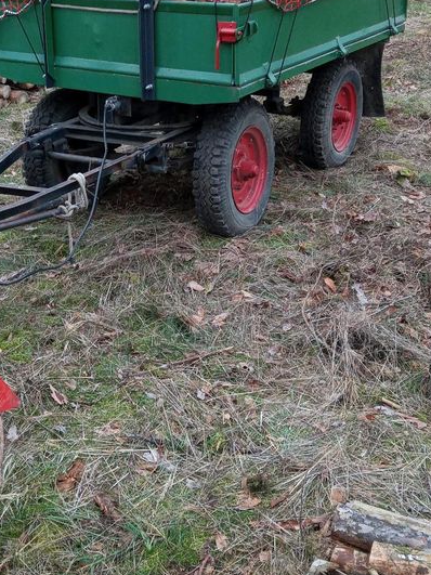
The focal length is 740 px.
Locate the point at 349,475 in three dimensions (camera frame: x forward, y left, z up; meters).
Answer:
(3.23, -0.55, -0.78)

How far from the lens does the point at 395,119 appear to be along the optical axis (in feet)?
25.4

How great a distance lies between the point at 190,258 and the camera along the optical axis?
493 cm

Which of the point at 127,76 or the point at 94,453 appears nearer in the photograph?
the point at 94,453

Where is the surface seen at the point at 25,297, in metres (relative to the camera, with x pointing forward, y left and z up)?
(4.49, 1.16, -0.06)

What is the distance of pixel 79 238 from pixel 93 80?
1.11 metres

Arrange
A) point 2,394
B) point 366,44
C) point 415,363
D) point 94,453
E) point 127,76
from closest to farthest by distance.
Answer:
point 2,394
point 94,453
point 415,363
point 127,76
point 366,44

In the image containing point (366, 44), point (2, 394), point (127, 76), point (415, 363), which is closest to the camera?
point (2, 394)

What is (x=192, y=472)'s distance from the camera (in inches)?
131

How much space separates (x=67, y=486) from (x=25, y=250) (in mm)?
2232

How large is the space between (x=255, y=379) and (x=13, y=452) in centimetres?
126

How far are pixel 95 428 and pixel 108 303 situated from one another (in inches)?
42.1

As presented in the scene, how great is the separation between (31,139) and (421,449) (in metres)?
3.12

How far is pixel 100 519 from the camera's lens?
3074mm

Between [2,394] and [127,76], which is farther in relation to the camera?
[127,76]

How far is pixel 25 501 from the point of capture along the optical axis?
3.12 meters

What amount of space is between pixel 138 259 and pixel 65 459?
5.89 feet

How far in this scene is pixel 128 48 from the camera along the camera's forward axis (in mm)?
4705

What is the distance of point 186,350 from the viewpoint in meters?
4.11

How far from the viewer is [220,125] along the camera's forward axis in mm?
5011

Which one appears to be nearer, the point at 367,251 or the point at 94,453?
the point at 94,453

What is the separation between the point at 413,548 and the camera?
2.56 metres

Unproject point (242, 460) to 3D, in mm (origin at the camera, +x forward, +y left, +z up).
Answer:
(3374, -113, -756)
